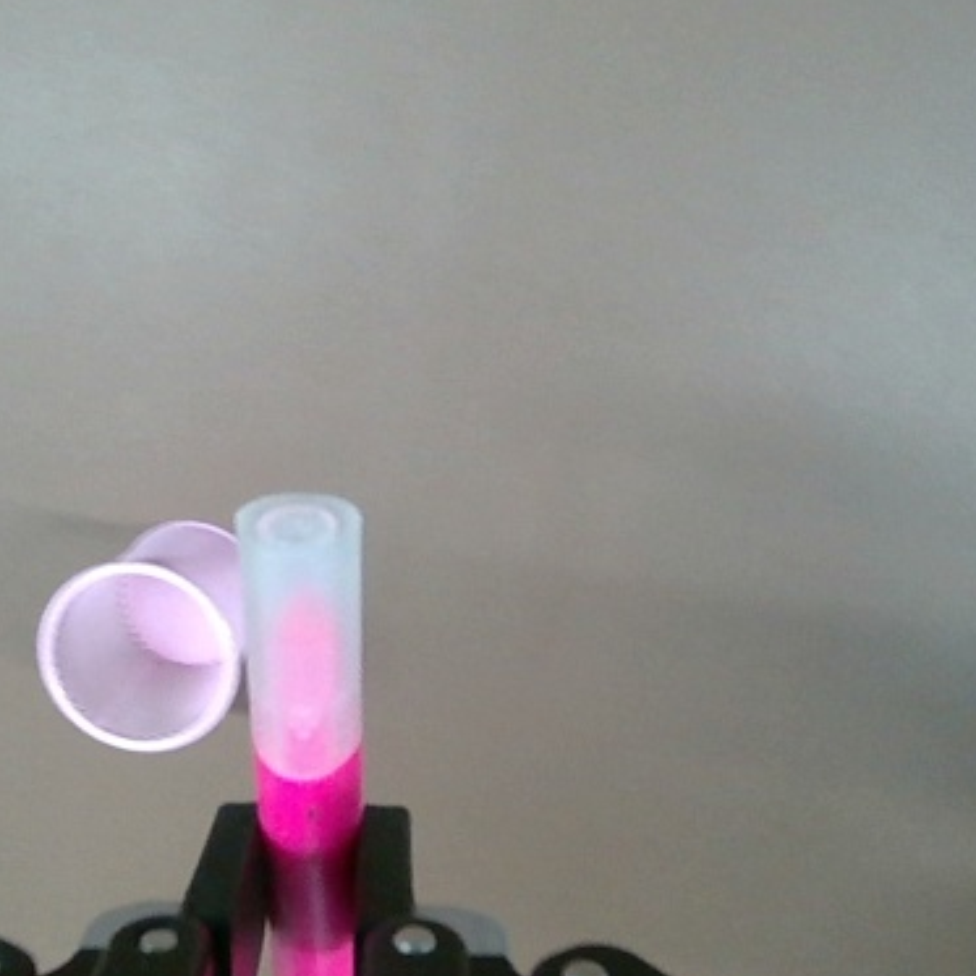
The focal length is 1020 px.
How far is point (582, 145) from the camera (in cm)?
48.1
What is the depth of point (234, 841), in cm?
14.8
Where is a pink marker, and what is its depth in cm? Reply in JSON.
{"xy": [299, 540], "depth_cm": 13.5}
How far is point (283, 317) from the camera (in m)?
0.51
